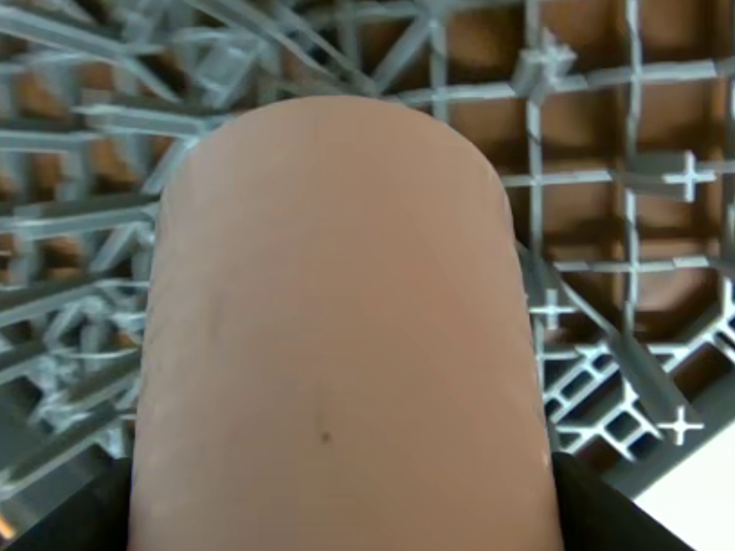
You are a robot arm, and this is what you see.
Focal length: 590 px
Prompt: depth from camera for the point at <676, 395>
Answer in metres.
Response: 0.195 metres

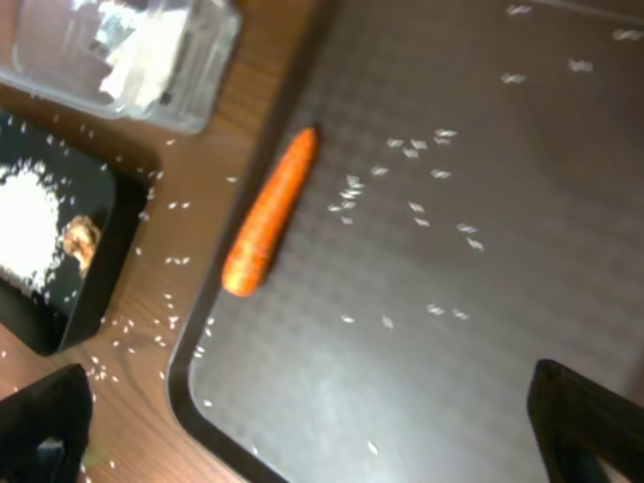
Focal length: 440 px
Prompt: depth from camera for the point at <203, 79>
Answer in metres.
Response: 0.343 metres

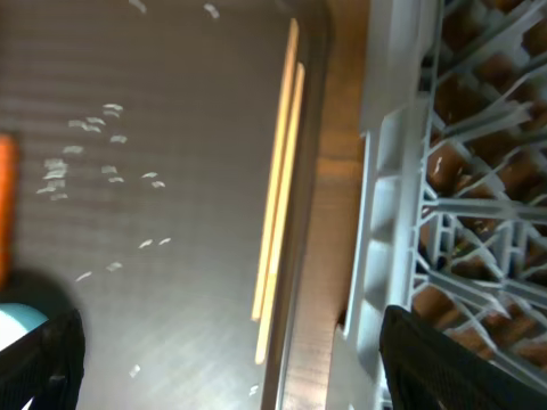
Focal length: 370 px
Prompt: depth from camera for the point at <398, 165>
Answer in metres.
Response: 0.225 metres

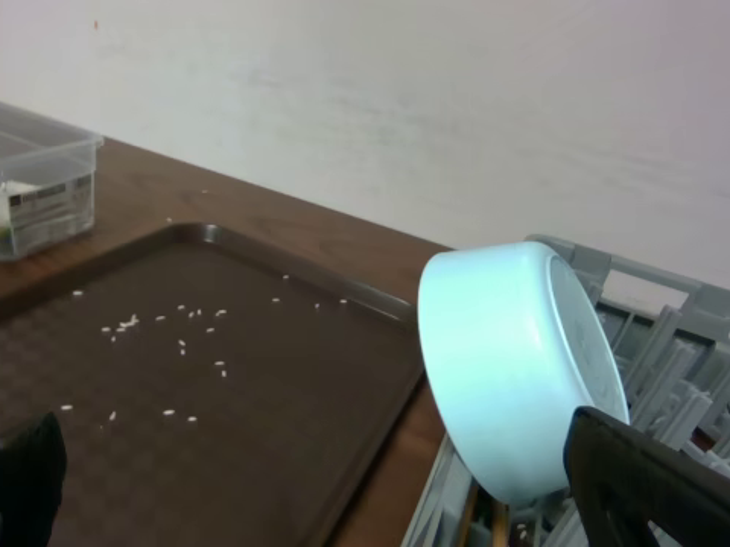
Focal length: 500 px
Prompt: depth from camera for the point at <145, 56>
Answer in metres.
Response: 0.687 metres

